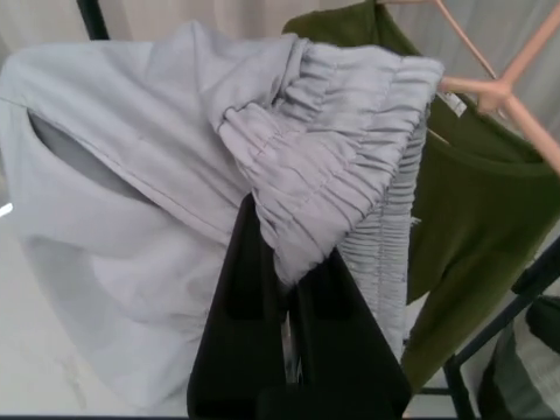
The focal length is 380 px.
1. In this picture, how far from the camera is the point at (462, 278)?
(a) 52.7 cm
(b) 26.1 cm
a
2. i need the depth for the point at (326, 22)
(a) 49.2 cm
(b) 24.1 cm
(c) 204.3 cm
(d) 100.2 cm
a
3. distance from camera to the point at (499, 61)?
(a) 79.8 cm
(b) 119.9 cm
b
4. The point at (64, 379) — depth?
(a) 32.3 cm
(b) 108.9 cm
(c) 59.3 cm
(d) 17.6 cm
b
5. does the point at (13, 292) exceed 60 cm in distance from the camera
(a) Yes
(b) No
a
